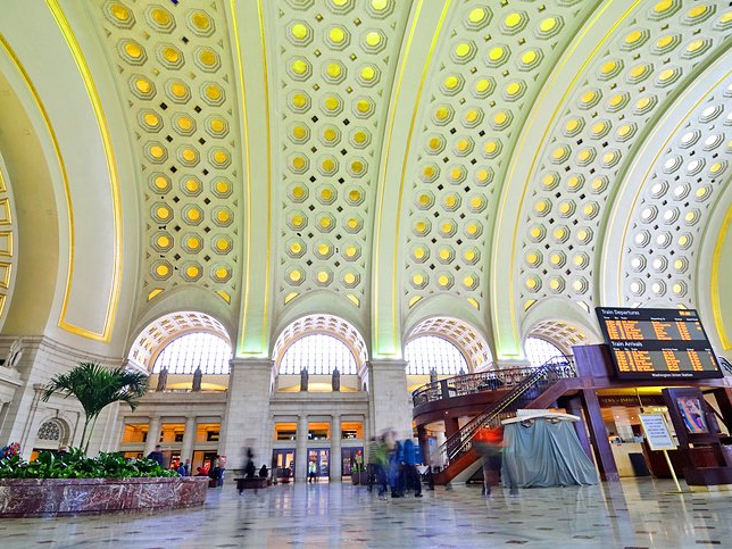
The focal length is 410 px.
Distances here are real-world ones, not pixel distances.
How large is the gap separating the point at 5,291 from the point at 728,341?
33444 mm

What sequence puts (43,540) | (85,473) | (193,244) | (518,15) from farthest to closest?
(193,244), (518,15), (85,473), (43,540)

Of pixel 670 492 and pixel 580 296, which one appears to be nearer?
pixel 670 492

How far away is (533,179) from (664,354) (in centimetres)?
1038

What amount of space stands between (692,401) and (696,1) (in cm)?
1645

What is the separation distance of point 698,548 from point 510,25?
18327 millimetres

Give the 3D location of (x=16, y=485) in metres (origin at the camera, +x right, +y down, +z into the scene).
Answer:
(-5.21, 3.15, 6.05)

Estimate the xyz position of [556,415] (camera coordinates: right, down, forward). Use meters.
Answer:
(4.72, 3.49, 10.15)

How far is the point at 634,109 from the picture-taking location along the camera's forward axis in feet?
64.0

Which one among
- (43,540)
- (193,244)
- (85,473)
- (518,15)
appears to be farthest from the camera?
(193,244)

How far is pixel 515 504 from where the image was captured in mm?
6139

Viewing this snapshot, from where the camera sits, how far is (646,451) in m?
12.8

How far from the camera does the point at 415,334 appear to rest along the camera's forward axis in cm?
2408

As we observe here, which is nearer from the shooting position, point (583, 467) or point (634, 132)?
point (583, 467)

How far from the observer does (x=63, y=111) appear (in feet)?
48.3

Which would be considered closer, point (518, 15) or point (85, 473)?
point (85, 473)

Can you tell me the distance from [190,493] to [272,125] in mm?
14493

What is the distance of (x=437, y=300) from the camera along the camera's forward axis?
21.9 metres

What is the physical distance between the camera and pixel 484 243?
21.8 m

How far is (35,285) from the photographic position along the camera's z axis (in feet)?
50.3

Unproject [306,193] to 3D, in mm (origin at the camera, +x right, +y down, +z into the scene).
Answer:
(-2944, -3981, 20076)

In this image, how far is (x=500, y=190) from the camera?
20742 mm

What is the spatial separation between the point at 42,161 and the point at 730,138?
30.8m
